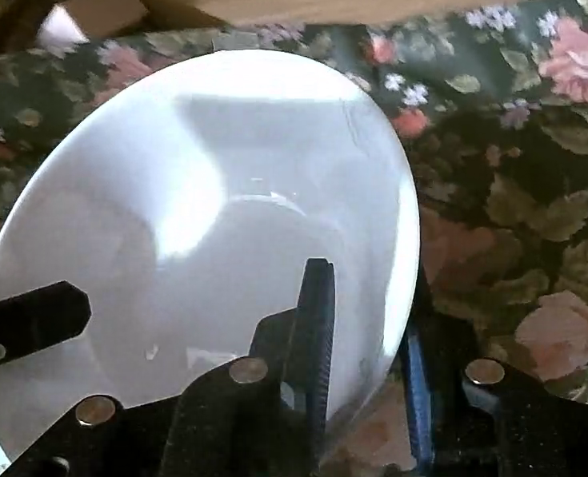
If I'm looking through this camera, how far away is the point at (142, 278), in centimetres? around 18.3 cm
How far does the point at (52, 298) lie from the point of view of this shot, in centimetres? around 14.6 cm
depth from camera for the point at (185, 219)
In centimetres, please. around 18.6 cm
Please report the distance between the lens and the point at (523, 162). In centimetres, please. around 21.5 cm
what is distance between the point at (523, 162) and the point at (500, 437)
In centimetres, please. around 18.2 cm
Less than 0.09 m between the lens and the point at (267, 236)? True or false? false
